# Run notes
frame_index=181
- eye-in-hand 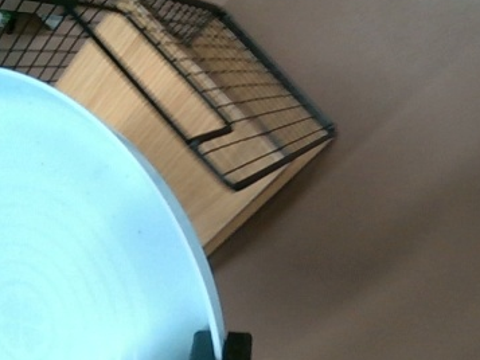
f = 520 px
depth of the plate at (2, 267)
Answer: The depth is 0.202 m.
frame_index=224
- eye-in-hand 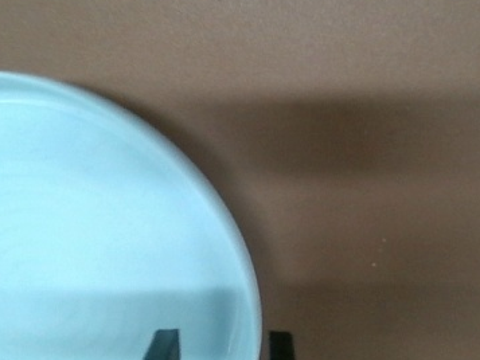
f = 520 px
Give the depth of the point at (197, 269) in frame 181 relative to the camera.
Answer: Depth: 0.149 m.
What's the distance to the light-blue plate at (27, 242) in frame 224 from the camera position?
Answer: About 0.195 m from the camera.
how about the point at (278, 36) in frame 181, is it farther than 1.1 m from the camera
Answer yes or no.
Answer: No
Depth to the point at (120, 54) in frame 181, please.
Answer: I'd say 0.337 m.
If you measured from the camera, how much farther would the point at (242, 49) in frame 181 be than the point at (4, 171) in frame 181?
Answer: 0.259 m.
